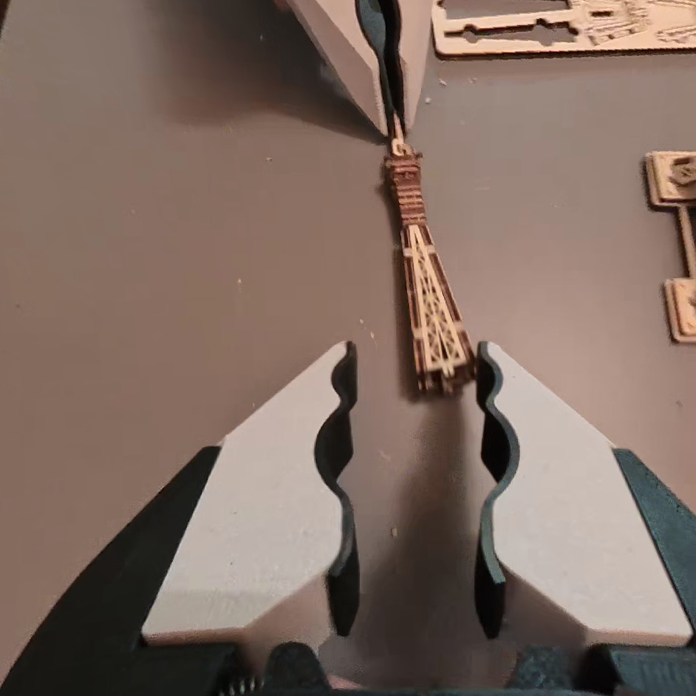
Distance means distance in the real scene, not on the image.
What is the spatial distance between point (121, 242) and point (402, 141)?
115 mm

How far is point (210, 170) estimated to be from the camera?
0.21m

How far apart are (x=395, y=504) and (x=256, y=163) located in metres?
0.14

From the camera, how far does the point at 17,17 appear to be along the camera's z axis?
246mm

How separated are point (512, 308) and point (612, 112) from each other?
107 millimetres

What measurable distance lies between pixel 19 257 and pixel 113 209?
0.04 metres

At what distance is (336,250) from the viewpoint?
0.636 ft

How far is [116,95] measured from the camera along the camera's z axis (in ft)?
0.75

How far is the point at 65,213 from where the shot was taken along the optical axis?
20.8 centimetres

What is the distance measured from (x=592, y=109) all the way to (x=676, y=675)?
0.23 m

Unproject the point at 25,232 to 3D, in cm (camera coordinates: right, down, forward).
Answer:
(-11.6, -4.1, 20.6)

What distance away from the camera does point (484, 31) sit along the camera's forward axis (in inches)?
8.97

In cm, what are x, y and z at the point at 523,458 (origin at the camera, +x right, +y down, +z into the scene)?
(3.3, 2.0, 8.5)

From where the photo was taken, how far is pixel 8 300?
19.6cm

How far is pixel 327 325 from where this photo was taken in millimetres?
183

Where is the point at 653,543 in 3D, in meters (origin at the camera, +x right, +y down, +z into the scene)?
(0.046, 0.029, 0.066)

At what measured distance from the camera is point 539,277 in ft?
0.60
